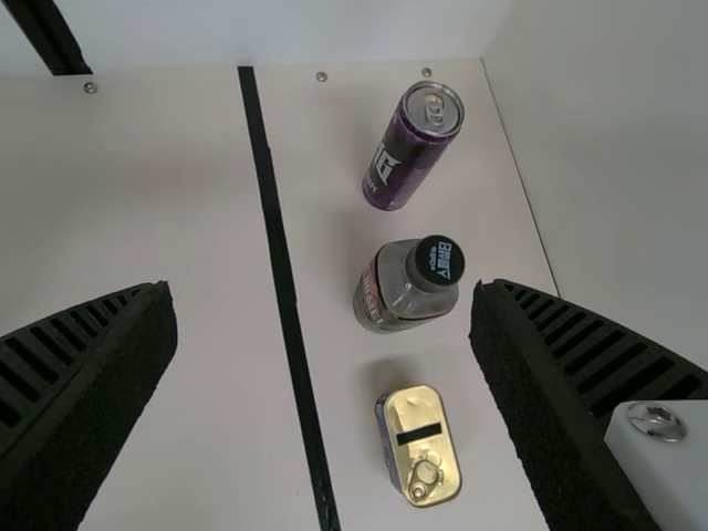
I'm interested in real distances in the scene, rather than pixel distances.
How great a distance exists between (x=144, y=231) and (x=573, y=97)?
463 mm

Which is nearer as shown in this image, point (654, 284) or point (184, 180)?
point (654, 284)

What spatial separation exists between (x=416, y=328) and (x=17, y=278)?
0.389 m

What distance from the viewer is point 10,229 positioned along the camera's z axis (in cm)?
41.1

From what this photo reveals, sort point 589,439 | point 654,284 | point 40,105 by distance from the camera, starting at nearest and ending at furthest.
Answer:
point 589,439 → point 654,284 → point 40,105

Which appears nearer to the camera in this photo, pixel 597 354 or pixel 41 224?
pixel 597 354

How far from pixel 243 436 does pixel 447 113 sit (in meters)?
0.340

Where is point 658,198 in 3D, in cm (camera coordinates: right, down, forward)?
(26.6, -5.8, 37.7)

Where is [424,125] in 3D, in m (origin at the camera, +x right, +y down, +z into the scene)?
(0.057, -0.115, 0.357)

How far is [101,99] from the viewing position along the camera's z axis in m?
0.467

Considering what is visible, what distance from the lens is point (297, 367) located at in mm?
426

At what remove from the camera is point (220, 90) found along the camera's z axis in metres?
0.498

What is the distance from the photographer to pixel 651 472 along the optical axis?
56 mm

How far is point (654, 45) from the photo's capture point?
36.2cm

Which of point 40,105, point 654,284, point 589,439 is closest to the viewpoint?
point 589,439

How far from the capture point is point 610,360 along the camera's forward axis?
77mm

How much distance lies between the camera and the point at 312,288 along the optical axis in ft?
1.485

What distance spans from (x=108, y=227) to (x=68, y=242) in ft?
0.128

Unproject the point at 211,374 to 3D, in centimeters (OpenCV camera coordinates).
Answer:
(-13.5, 10.3, 41.0)

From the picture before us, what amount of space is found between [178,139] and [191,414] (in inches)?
11.26

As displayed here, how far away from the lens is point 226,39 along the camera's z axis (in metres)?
0.470

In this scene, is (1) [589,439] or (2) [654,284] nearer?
(1) [589,439]

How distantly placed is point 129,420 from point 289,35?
1.608ft
